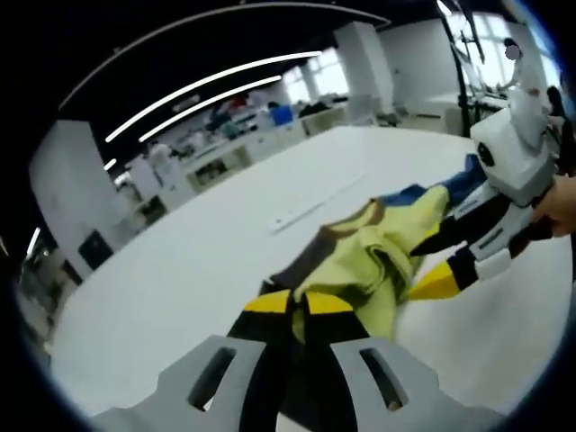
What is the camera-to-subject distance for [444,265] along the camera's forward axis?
121 mm

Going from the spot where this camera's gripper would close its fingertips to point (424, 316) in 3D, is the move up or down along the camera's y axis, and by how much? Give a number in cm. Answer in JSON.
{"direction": "down", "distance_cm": 6.5}

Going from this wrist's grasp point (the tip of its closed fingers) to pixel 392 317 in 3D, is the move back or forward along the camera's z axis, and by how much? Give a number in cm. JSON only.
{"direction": "forward", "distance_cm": 3.0}

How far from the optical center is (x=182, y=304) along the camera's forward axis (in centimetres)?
28.6

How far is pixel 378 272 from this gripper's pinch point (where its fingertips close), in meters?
0.103

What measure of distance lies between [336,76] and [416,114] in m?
2.360

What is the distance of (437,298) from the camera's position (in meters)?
0.112

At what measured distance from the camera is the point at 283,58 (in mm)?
4043

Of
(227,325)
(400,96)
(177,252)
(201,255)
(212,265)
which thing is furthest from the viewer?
(400,96)

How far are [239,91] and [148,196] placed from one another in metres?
4.983

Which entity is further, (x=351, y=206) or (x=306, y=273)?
(x=351, y=206)

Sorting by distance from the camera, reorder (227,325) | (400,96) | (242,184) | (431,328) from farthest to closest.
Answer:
(400,96) > (242,184) > (227,325) > (431,328)

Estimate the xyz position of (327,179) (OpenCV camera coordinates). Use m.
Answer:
(0.086, -0.089, 0.516)

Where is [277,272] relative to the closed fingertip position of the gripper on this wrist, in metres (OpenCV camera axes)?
(-0.026, 0.045, 0.167)

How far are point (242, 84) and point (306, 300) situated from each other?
659.1cm

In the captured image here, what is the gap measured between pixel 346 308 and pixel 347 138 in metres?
0.858

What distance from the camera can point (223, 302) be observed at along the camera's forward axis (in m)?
0.269

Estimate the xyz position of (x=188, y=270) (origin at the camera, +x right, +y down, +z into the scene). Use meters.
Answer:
(-0.244, 0.133, 0.372)

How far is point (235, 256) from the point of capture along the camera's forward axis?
1.196 ft

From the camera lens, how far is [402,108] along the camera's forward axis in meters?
2.621

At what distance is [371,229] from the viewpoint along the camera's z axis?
0.726 feet

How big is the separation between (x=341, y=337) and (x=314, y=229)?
0.954ft

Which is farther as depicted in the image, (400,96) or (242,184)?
(400,96)

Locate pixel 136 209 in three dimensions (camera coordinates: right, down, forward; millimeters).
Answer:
(-1830, -31, 1632)

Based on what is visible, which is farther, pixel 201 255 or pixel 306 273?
pixel 201 255

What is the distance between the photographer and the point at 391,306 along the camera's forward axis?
0.519 feet

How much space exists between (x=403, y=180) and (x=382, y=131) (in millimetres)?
489
